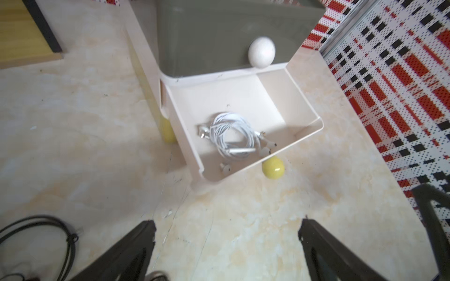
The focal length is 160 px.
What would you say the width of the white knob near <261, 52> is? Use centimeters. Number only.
2.9

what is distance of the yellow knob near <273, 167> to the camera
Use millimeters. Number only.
195

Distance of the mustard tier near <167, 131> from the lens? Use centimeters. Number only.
23.8

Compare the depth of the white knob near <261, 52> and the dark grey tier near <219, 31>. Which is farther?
white knob

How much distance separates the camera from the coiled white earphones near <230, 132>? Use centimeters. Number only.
23.4

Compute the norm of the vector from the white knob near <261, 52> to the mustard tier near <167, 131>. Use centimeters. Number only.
16.3

